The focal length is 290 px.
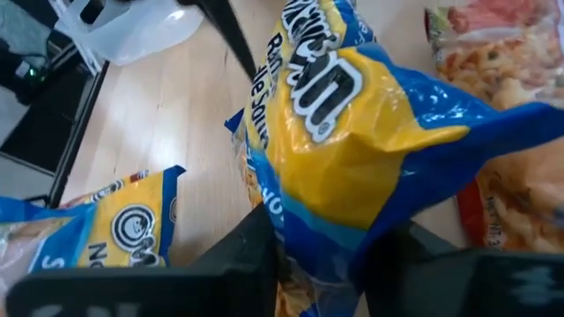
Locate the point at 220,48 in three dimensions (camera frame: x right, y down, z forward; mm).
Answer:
(-59, -107, 281)

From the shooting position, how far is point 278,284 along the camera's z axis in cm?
8.6

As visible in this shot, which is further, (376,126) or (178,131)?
(178,131)

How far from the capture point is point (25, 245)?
0.441 ft

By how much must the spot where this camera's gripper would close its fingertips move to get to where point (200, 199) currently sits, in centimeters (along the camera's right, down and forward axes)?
(-6.4, 0.9, 8.3)

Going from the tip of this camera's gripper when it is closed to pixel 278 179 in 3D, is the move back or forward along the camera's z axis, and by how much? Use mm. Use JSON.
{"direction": "back", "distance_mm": 37}

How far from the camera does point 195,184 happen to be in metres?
0.20

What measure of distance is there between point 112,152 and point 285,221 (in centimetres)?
28.6

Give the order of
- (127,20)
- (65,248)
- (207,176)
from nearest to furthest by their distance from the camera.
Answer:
(65,248) → (207,176) → (127,20)

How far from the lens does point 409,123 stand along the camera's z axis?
2.15 inches

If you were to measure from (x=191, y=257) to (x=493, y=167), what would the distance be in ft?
0.50

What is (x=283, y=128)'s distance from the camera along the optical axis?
0.228ft

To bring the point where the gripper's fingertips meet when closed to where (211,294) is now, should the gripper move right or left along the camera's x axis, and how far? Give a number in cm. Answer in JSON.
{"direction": "left", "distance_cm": 1.9}

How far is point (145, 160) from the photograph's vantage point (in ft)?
0.83

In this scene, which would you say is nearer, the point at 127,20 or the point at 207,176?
the point at 207,176

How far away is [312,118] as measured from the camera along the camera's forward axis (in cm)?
6.4

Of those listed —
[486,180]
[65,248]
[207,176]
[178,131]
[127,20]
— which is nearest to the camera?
[486,180]

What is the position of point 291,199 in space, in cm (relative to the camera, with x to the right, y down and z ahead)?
(0.2, 1.0, 6.7)

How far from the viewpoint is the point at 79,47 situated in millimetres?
452

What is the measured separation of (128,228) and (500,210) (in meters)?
0.15

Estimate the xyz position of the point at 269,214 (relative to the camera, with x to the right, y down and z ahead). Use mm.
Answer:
(-3, 16, 81)

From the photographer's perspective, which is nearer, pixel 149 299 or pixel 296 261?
pixel 149 299

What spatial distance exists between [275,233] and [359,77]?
44 mm

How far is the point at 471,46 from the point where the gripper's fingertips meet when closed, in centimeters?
9.1

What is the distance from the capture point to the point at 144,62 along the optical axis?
37.3 centimetres

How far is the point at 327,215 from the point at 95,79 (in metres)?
0.51

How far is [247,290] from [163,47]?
376 millimetres
